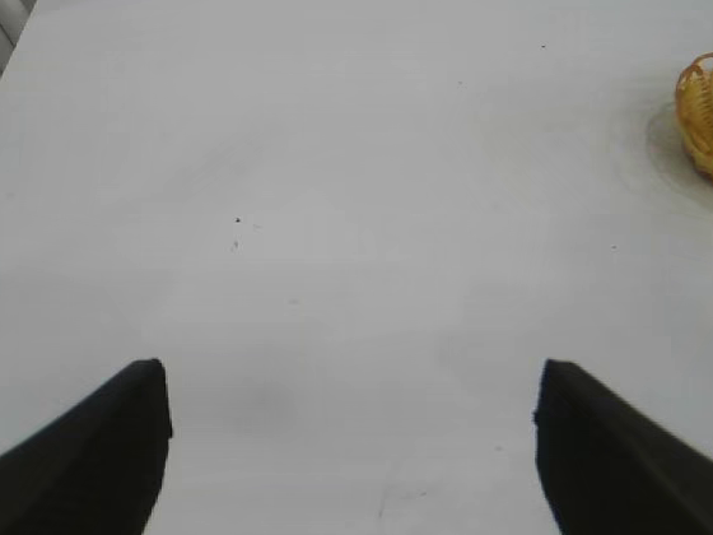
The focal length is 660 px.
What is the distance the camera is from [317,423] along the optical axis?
354 mm

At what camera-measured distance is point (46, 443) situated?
8.8 cm

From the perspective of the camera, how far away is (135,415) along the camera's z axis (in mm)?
103

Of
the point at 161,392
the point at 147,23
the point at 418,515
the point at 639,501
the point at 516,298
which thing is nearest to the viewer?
the point at 639,501

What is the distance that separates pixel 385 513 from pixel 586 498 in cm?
24.0

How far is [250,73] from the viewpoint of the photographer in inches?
20.24

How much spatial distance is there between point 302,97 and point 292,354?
8.54 inches

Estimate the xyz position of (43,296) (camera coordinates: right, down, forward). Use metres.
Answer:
(-0.189, 0.017, 0.399)

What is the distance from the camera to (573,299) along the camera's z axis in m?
0.396

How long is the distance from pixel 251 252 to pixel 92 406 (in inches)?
12.62

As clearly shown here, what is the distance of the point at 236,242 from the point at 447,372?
0.157 m

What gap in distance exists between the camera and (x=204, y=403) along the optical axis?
0.360m

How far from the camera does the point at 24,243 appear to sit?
42.1cm

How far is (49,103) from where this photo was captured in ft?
1.625

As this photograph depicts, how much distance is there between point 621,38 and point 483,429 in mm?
362

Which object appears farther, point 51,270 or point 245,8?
point 245,8

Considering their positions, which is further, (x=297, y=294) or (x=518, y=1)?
(x=518, y=1)

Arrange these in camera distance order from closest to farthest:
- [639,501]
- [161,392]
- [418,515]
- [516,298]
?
[639,501] → [161,392] → [418,515] → [516,298]

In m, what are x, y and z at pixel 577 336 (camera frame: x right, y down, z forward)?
(0.127, 0.040, 0.382)

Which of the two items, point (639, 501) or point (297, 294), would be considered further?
point (297, 294)

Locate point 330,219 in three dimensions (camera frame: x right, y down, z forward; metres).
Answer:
(-0.017, -0.031, 0.432)

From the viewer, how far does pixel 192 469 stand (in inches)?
13.39

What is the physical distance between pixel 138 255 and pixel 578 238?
11.04 inches
